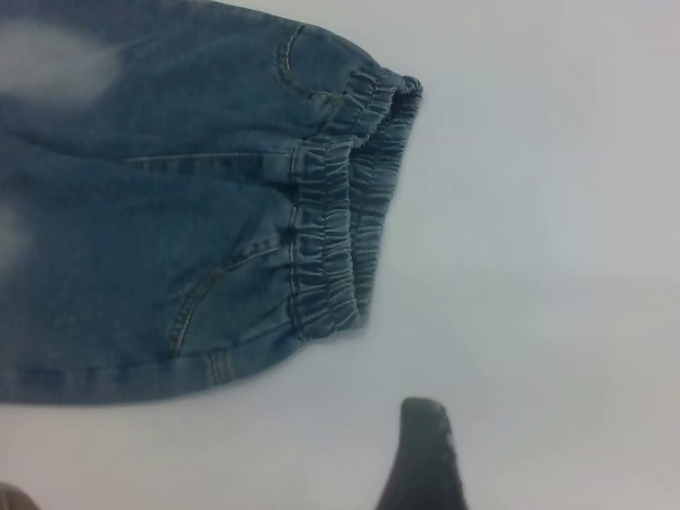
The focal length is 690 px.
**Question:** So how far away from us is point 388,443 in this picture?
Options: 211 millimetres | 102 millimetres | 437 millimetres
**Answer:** 437 millimetres

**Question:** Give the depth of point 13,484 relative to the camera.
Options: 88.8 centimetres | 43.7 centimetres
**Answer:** 43.7 centimetres

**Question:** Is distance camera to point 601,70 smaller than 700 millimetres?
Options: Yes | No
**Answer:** Yes

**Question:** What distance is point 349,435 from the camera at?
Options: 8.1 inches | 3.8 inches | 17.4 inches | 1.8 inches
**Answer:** 17.4 inches

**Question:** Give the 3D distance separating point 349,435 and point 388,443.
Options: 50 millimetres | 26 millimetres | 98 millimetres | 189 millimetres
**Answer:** 26 millimetres

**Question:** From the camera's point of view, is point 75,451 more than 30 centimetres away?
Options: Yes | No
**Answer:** Yes

